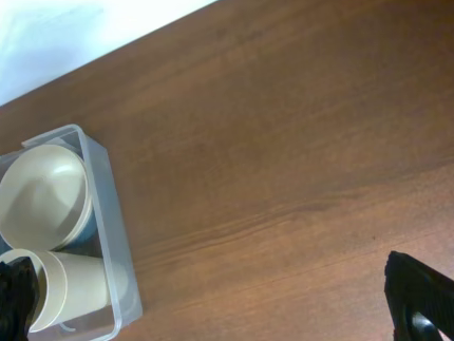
Operator: How far left or right should I steer the arm to line up with the container @ 110,241?
Robot: Left by 13.3 centimetres
